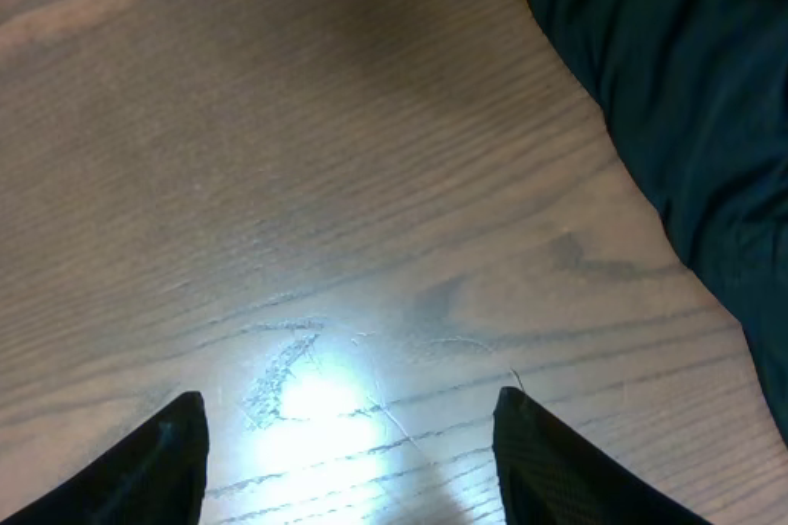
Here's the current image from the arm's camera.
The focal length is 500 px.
To line the black garment at column 698, row 52 up with the gripper, the robot's other arm would have to move it in this image to the left.
best vertical move in the frame to get away from the black garment at column 698, row 52: down
